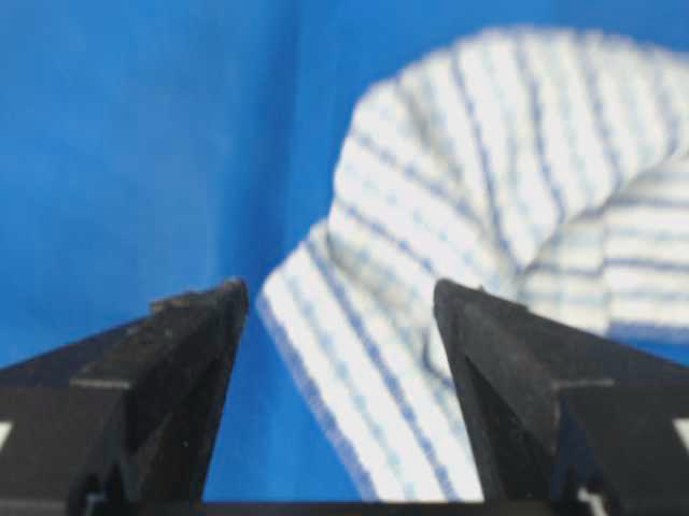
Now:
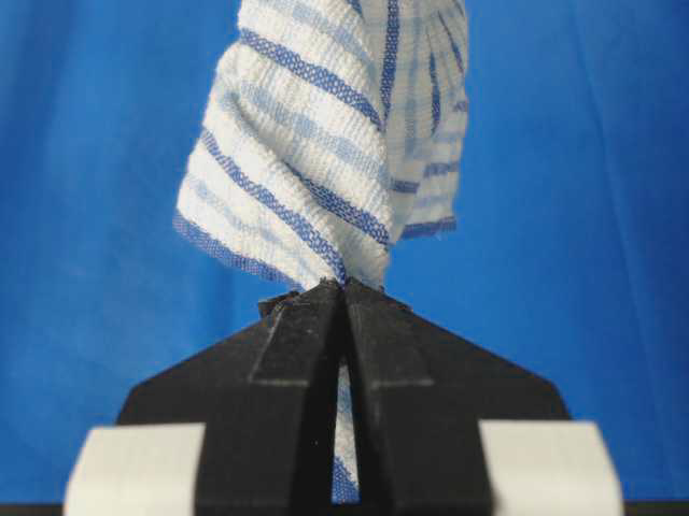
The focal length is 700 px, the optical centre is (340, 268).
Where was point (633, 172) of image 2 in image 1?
out of view
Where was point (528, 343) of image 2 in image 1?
out of view
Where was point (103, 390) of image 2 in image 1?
[104, 198]
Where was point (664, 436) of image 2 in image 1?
out of view
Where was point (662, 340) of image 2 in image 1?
out of view
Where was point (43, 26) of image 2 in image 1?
out of view
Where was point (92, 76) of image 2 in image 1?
out of view
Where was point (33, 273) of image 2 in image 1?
[20, 34]
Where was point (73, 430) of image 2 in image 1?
[56, 249]
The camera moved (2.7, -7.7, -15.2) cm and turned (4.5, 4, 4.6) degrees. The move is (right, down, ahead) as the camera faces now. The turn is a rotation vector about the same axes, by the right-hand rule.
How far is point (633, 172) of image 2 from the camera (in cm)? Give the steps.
Same point in image 1: out of view, so can't triangulate
Depth ≈ 52.1 cm
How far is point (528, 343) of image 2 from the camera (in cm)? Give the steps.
Same point in image 1: out of view, so can't triangulate
Depth ≈ 47.3 cm
